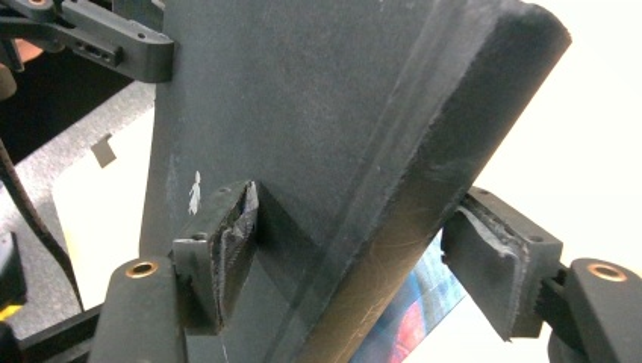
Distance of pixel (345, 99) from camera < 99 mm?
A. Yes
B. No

A

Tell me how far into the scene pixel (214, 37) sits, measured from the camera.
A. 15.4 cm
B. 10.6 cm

B

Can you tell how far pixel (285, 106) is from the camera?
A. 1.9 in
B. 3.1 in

B

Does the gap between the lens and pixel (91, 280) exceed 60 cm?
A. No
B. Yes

A

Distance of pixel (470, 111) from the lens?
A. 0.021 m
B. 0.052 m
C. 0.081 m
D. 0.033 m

B

